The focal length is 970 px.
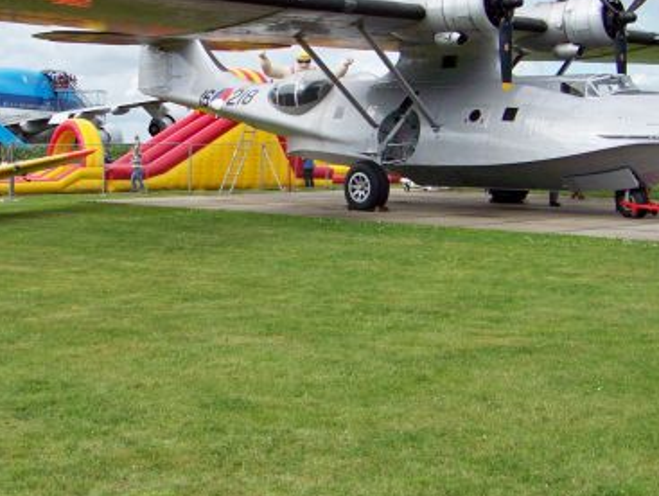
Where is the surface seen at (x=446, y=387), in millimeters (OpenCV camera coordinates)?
(664, 790, 5596)

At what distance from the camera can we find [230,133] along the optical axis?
2862cm

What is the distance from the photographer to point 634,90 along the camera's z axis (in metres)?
16.8

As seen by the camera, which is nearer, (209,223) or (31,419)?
(31,419)

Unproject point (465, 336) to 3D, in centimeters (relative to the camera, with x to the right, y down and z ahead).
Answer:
(97, 63, 697)

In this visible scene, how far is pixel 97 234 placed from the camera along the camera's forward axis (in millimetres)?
14257

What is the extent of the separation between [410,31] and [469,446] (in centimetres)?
1439

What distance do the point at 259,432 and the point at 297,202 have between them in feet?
55.9

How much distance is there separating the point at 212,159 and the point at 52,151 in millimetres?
5100

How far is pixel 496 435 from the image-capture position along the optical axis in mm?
4710

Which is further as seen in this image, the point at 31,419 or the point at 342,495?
the point at 31,419

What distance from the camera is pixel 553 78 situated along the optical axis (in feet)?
58.1

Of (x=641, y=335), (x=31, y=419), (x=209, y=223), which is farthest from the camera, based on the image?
(x=209, y=223)

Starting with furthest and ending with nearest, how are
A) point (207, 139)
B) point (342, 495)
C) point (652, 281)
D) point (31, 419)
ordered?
point (207, 139) > point (652, 281) > point (31, 419) > point (342, 495)

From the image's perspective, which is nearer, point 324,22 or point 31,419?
point 31,419

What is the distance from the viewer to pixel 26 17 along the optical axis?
15.5 metres

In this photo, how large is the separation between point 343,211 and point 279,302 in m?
10.7

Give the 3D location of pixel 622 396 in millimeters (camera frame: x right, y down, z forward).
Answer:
(1601, 807, 5401)

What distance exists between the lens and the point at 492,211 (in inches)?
760

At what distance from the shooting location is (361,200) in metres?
18.8

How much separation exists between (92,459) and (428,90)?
1573cm

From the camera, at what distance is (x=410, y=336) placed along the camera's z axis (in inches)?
274

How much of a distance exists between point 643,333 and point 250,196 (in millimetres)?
17474
